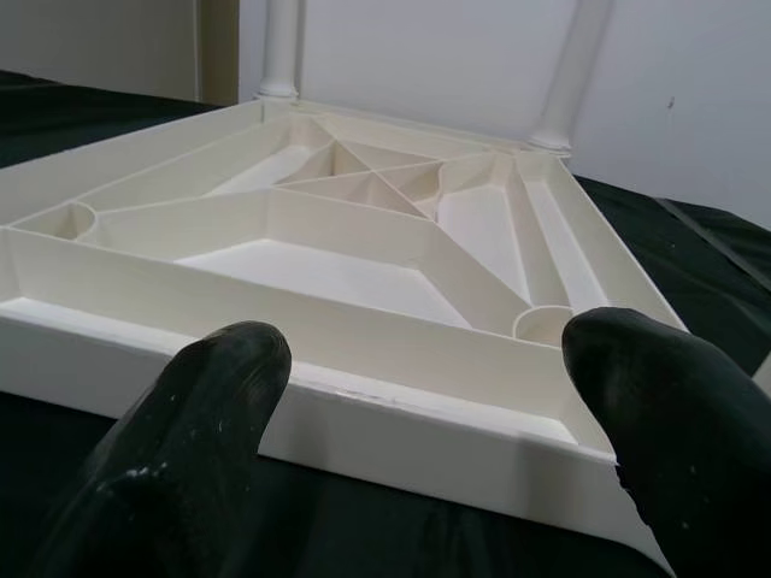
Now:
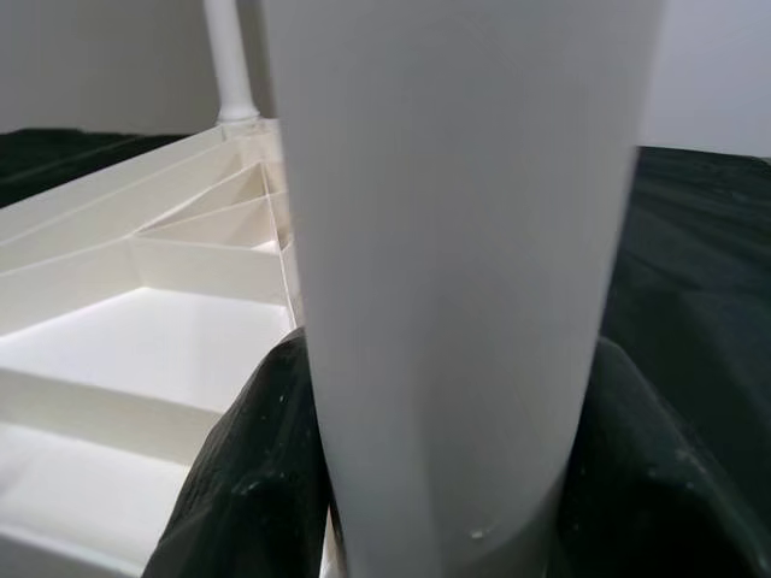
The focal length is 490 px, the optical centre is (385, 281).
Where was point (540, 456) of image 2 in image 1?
out of view
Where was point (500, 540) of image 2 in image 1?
out of view
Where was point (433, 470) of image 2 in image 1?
out of view
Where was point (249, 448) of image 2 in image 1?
on the gripper
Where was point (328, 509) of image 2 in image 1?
out of view
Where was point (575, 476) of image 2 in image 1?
out of view
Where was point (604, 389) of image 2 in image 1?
on the gripper
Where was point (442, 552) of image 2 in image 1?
out of view
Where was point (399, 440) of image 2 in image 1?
out of view
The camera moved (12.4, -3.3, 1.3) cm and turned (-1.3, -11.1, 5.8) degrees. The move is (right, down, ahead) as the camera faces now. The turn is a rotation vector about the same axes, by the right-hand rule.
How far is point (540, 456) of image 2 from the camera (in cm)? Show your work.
Same point in image 1: out of view, so can't triangulate
Estimated depth ~ 5.8 cm
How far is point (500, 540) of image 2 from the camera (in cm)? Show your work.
Same point in image 1: out of view, so can't triangulate
Estimated depth ~ 6.1 cm
